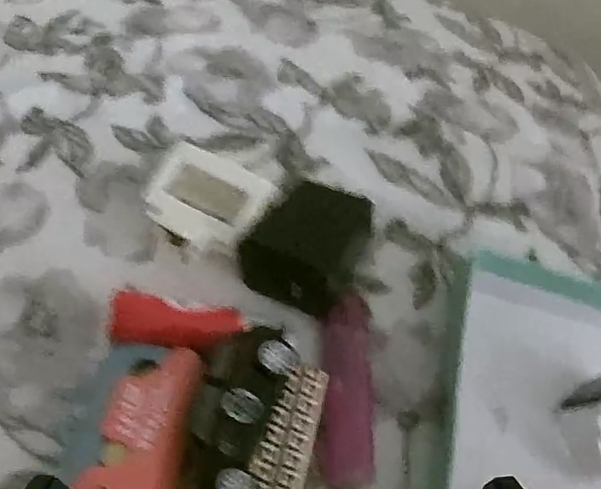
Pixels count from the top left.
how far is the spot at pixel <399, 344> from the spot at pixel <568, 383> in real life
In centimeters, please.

9.0

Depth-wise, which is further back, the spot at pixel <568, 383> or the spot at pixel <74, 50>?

spot at pixel <74, 50>

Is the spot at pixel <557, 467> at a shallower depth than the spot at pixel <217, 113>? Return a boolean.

true

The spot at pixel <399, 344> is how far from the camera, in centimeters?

22.9

